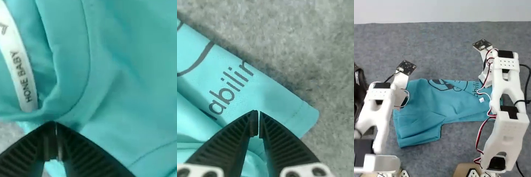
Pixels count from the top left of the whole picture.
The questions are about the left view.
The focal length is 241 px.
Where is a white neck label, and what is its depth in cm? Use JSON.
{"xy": [9, 55], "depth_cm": 10.6}
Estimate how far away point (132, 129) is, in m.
0.132
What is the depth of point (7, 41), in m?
0.106
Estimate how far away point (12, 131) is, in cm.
14.5
